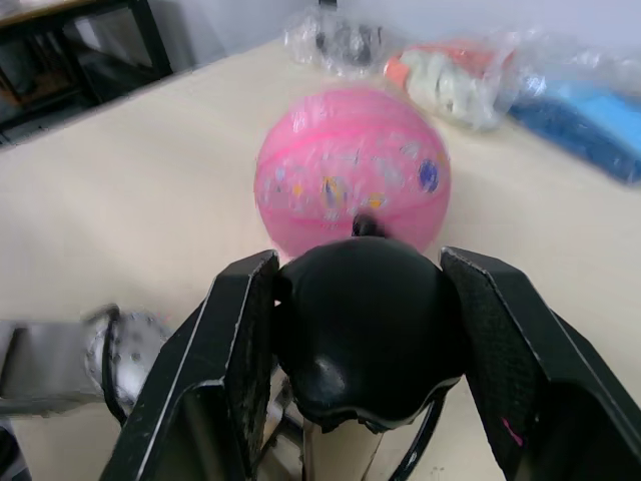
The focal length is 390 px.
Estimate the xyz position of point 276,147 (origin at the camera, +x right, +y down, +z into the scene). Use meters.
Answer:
(-0.036, -0.076, 0.330)

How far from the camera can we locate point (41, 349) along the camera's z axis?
0.847ft

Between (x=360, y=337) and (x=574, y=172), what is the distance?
0.52 meters

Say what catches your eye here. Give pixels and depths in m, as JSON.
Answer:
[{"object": "black handle", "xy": [365, 330], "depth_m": 0.076}]

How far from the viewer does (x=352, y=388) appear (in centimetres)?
7.1

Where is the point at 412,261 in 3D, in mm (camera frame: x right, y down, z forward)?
(21, 5, 91)

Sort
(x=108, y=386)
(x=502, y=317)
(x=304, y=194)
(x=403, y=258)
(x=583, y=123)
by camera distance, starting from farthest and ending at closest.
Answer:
(x=583, y=123)
(x=304, y=194)
(x=108, y=386)
(x=403, y=258)
(x=502, y=317)

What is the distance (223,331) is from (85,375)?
0.826 ft

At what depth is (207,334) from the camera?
6.3cm

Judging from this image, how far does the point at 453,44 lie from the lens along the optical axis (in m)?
0.64

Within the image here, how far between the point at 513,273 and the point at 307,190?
0.793ft

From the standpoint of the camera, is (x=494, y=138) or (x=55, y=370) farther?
(x=494, y=138)

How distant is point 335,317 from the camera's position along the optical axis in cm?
7.8

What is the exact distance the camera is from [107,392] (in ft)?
0.81

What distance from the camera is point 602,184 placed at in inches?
18.17

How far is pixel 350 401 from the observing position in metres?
0.07

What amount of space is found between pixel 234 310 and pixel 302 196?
0.24 meters

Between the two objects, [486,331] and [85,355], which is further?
[85,355]
